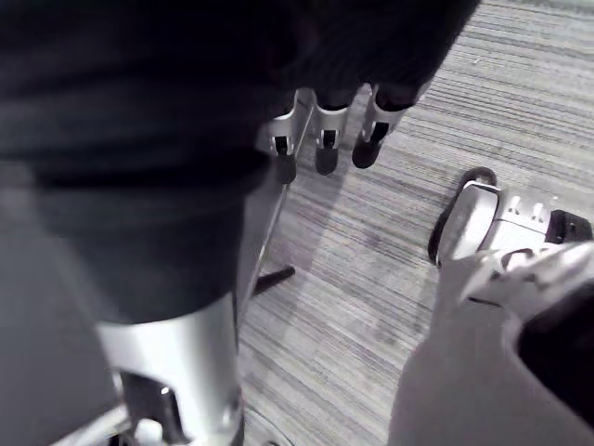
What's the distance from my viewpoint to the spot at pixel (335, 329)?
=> 70.8 centimeters
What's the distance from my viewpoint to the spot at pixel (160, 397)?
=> 6.7 centimeters
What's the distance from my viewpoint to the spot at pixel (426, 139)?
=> 60.3 centimeters
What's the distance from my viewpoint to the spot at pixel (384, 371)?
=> 65.4 centimeters
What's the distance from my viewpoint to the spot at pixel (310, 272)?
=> 73.7 centimeters
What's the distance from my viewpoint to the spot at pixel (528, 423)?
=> 7.6 centimeters
